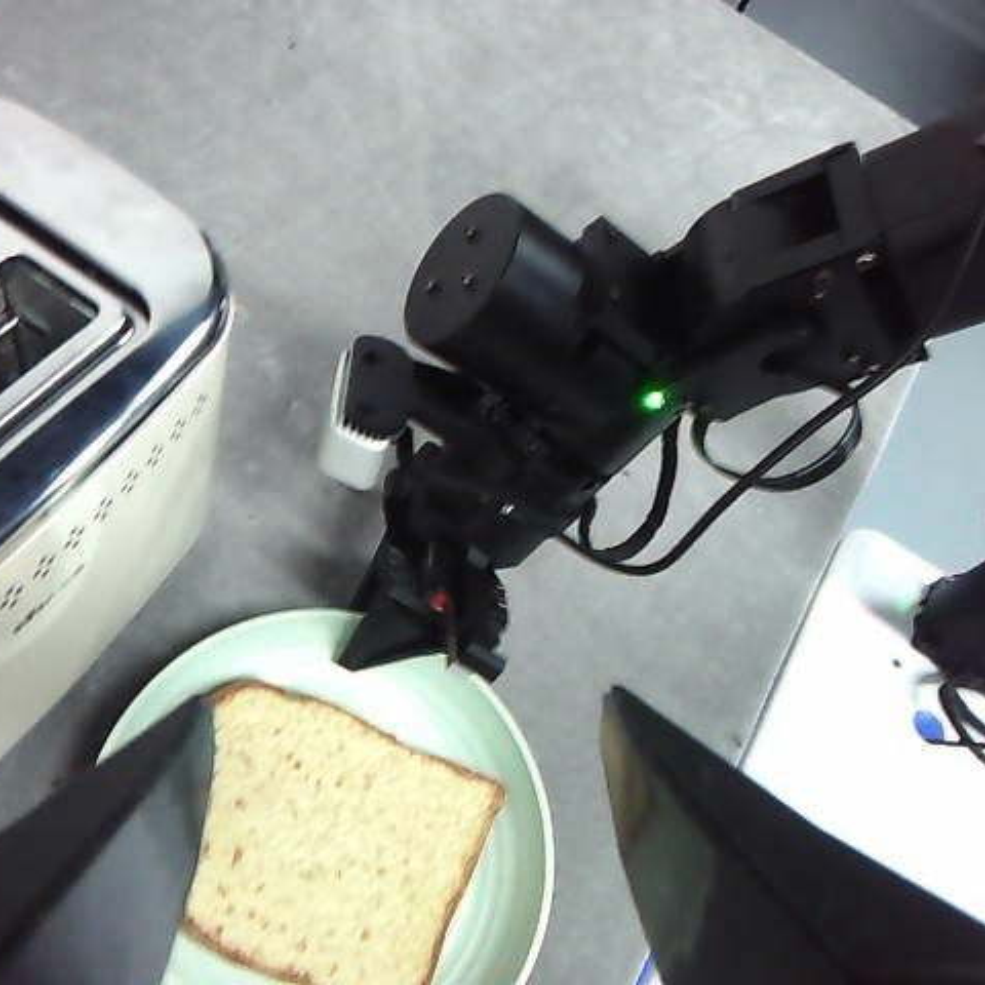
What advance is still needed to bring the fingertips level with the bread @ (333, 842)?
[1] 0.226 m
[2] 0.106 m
1
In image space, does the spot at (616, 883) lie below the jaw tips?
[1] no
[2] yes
2
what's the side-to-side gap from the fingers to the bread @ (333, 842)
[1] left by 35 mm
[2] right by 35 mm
1
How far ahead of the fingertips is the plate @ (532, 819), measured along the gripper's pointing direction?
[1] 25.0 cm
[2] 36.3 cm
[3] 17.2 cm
1
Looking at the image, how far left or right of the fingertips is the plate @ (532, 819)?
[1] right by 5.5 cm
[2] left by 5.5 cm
1
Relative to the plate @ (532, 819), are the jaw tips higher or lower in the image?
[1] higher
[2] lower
1
